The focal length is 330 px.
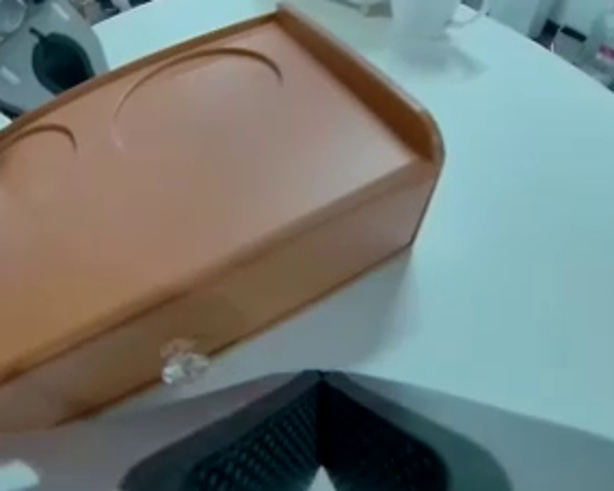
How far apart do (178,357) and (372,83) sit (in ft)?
0.459

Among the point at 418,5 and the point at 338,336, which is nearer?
the point at 338,336

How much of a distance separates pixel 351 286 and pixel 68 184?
13.9 centimetres

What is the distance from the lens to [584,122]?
209 millimetres

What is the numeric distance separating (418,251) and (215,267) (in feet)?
0.374

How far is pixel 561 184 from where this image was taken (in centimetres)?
18.3

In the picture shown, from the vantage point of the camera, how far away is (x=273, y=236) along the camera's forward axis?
0.103 m

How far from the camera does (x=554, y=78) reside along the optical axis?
0.237m

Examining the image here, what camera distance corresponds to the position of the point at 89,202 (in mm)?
114

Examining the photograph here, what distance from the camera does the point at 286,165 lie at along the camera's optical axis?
0.116 metres

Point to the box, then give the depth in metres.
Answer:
(163, 215), 0.109 metres

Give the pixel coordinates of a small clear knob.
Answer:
[178,366]

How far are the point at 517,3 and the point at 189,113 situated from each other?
7.846 ft

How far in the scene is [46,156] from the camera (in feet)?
0.422

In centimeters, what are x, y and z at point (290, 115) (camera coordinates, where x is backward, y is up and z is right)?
(-12.8, 5.3, -0.7)

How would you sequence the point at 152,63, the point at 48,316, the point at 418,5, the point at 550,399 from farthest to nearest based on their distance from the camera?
1. the point at 418,5
2. the point at 152,63
3. the point at 550,399
4. the point at 48,316

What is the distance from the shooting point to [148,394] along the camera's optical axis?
0.143 m

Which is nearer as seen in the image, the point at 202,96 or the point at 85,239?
the point at 85,239

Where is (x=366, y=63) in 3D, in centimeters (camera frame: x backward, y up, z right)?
(-12.5, 7.8, 2.5)
